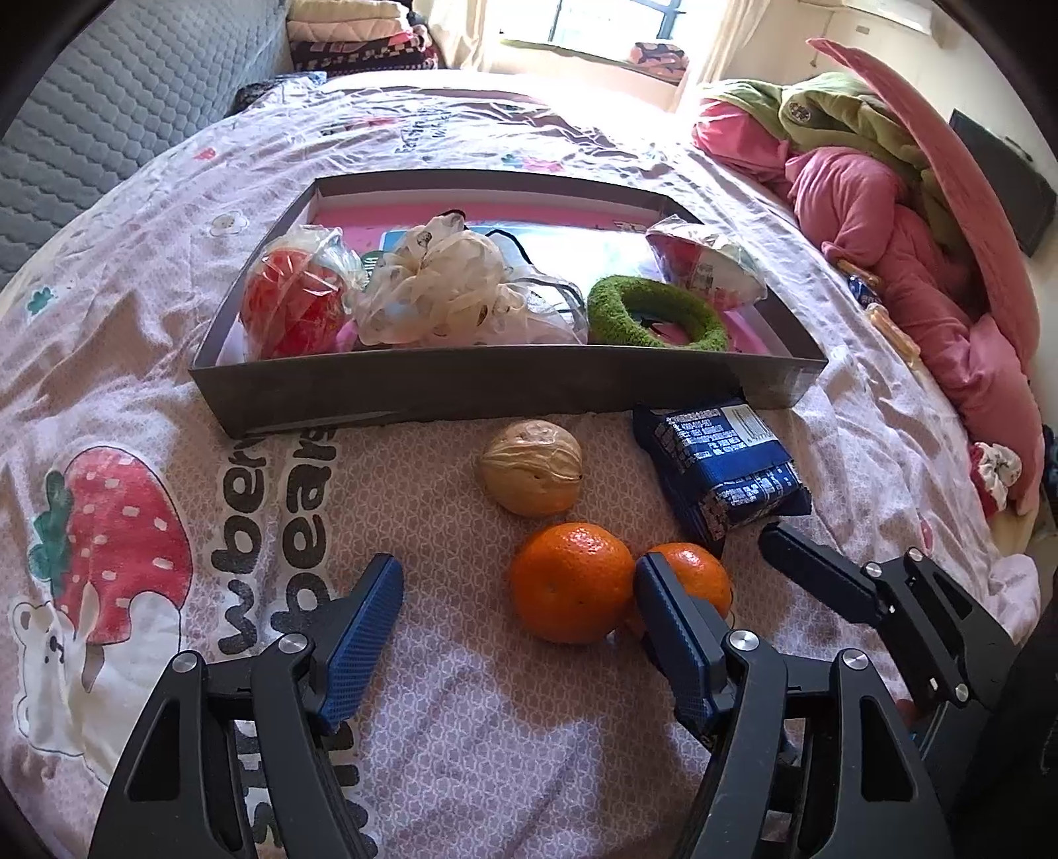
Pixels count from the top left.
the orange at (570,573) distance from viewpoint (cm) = 11
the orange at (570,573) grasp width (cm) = 4
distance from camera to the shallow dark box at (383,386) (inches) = 5
